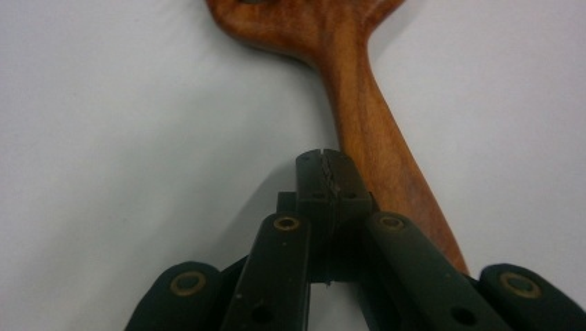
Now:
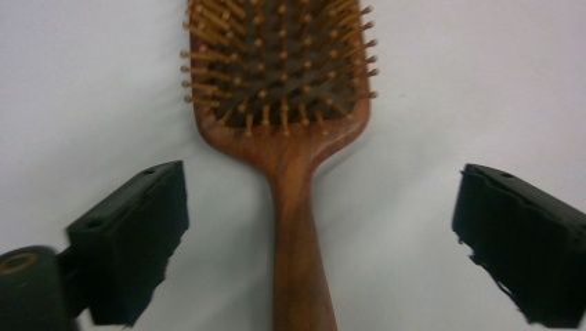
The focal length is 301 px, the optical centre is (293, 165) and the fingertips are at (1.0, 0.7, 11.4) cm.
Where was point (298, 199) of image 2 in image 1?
[356, 69]
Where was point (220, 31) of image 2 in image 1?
out of view
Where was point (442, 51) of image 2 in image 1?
out of view
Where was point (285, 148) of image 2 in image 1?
[326, 13]
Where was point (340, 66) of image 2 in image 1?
out of view
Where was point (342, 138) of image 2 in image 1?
out of view
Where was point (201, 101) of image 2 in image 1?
out of view
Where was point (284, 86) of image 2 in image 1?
out of view
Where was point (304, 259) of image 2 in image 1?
[384, 140]
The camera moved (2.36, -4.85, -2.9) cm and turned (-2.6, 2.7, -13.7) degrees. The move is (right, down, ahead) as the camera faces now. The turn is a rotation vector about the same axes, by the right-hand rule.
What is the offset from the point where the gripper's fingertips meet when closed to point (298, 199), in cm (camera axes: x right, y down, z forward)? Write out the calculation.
Match in image 1: (356, 69)
Lens distortion: small
Corrected for the turn = (356, 69) rotated by (2.6, -2.7, 13.7) degrees = (365, 71)
Shift in y = 71 - 199 = -128 px
Pixels from centre = 71 - 165 = -94 px
Depth = (focal length * move down - pixels from centre * move ahead) / shift = (301 * (-4.85) - (-94) * (-2.9)) / (-128) = (-1459.85 - 272.6) / (-128) = -1732.45 / (-128) = 13.5 cm
Right of the camera = (x - centre x) * depth / focal length = (298 - 293) * 13.5 / 301 = 0.2 cm
Down from the camera = (y - centre y) * depth / focal length = (199 - 165) * 13.5 / 301 = 1.5 cm
From the fingertips = (right, down, depth) - fingertips = (0.2, 1.5, 13.5) - (1.0, 0.7, 11.4) = (-0.8, 0.8, 2.1) cm
Between the fingers? no
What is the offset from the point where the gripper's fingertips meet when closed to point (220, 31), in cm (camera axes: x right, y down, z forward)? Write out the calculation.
Match in image 1: out of view, so can't triangulate
Depth ≈ 13.2 cm
Right of the camera = (x - centre x) * depth / focal length = (220 - 293) * 13.2 / 301 = -3.2 cm
Down from the camera = (y - centre y) * depth / focal length = (31 - 165) * 13.2 / 301 = -5.9 cm
From the fingertips = (right, down, depth) - fingertips = (-3.2, -5.9, 13.2) - (1.0, 0.7, 11.4) = (-4.2, -6.6, 1.8) cm
Between the fingers? no
